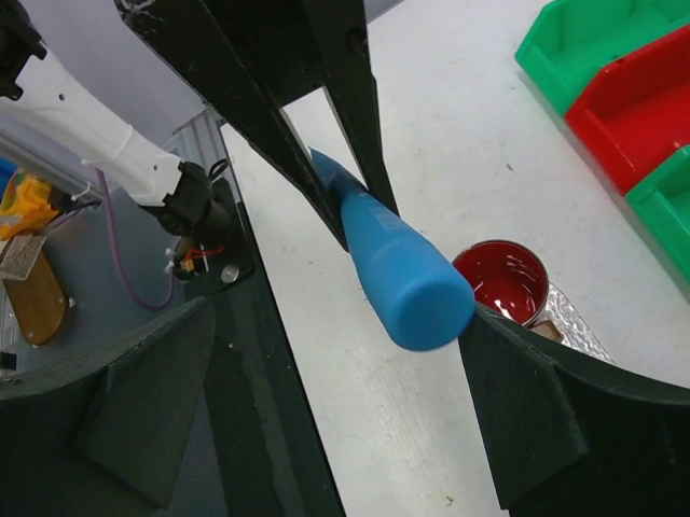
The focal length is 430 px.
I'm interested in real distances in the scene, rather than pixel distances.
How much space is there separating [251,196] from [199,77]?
555 mm

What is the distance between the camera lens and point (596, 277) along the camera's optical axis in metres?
0.428

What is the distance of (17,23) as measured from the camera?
14.23 inches

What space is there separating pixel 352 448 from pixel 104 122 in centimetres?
43.8

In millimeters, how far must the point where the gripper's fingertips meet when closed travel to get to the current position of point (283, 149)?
61

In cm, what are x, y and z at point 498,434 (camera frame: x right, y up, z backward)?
(4.1, -4.7, -11.0)

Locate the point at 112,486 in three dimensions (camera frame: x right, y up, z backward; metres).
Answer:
(-0.046, -0.046, -0.084)

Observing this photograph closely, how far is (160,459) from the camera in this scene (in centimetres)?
10.5

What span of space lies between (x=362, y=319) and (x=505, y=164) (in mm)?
258

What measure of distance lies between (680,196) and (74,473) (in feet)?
1.734

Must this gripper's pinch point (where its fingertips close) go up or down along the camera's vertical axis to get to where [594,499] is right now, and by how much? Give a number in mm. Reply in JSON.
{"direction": "down", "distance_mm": 23}

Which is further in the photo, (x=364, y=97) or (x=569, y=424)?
(x=364, y=97)

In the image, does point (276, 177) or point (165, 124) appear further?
point (165, 124)

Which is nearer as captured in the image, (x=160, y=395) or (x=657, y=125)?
(x=160, y=395)

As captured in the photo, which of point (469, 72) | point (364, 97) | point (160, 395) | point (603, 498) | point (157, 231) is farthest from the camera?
point (157, 231)

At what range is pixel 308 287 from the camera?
0.565 m

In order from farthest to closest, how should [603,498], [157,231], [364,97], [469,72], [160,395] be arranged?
[157,231] > [469,72] > [364,97] > [160,395] > [603,498]

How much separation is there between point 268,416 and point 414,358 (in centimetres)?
19.1

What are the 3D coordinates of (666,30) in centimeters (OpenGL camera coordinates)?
(38.4, 26.8, -49.8)

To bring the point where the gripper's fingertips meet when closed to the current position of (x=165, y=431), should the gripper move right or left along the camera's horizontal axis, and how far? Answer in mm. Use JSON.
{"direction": "left", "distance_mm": 43}

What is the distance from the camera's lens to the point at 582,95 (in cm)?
45.2

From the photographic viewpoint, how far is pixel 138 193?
510 millimetres

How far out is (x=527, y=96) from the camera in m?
0.545

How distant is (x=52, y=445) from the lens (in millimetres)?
66

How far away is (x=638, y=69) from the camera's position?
0.431 metres

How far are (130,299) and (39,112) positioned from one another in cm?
36.2

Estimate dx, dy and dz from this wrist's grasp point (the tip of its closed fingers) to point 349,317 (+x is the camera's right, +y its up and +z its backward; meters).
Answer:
(0.011, -0.055, -0.373)
